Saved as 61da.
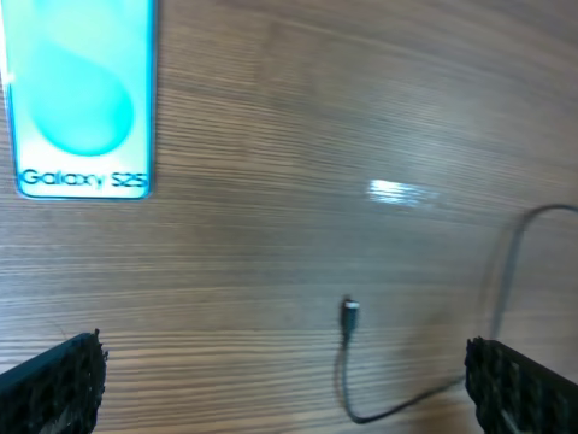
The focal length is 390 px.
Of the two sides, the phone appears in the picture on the left.
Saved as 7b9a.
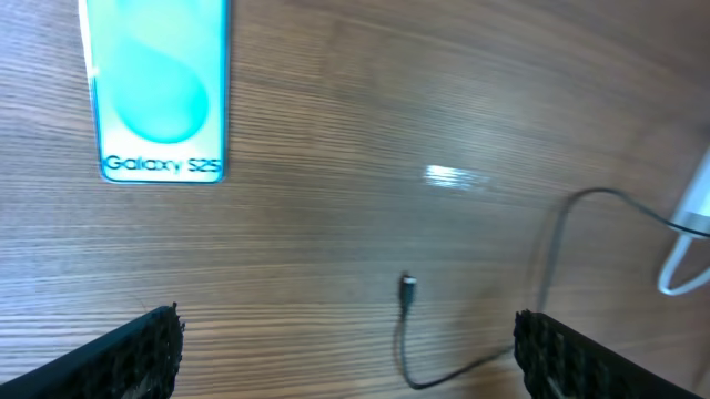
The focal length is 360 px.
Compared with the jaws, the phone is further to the left in the image.
